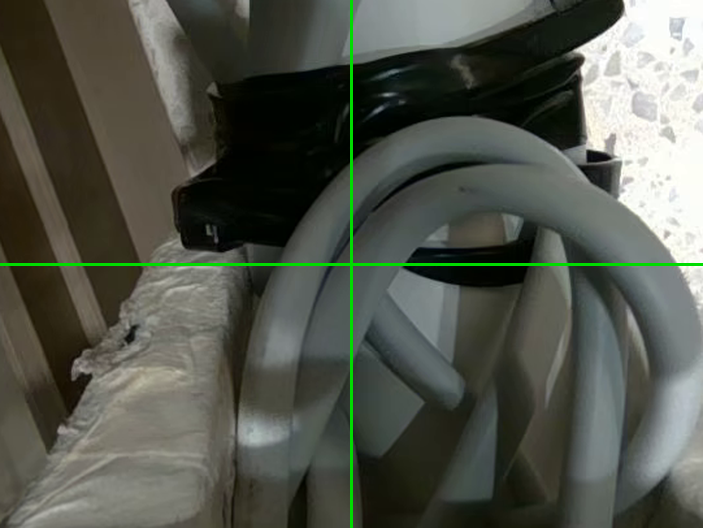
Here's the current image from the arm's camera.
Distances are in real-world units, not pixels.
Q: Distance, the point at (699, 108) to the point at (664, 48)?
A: Approximately 0.013 m.
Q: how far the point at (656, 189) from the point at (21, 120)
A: roughly 0.546 m
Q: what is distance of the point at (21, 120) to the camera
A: It's about 0.606 m away.
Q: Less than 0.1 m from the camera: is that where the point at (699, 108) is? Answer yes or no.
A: No
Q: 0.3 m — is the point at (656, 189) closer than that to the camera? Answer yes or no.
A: Yes
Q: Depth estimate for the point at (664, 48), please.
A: Roughly 0.152 m from the viewpoint.
